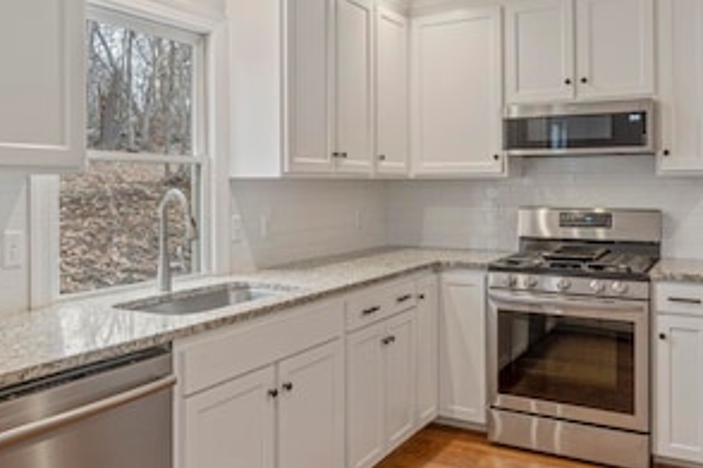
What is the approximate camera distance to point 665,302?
3.20 m

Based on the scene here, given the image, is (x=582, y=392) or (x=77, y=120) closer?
(x=77, y=120)

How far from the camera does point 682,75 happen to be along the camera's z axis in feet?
11.1

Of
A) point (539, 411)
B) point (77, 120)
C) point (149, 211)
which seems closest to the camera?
point (77, 120)

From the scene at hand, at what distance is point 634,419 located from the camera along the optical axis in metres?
3.24

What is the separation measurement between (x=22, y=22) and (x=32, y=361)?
2.97ft

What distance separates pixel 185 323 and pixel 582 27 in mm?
2623

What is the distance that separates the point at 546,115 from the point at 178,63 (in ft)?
6.12

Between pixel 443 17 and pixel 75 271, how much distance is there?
2478 mm

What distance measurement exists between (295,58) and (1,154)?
5.09 feet

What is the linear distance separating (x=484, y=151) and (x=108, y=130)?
2025 mm

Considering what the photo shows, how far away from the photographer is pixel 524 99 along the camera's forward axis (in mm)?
3759

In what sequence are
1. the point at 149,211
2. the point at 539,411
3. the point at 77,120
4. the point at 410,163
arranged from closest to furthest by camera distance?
the point at 77,120, the point at 149,211, the point at 539,411, the point at 410,163

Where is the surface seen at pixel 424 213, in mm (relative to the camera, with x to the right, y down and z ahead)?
(462, -132, 4431)

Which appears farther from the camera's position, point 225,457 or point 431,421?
point 431,421

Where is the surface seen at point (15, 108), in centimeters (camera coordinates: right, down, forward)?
(-89, -34, 190)

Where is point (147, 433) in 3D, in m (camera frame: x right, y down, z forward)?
(-0.55, 0.54, 1.93)

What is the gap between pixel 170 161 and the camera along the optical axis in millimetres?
3006

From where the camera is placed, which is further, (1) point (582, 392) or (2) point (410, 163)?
(2) point (410, 163)

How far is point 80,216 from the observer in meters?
2.62

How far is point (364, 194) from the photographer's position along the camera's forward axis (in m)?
4.33

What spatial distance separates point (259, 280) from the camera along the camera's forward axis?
302 cm

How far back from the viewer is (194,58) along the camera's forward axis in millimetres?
3163
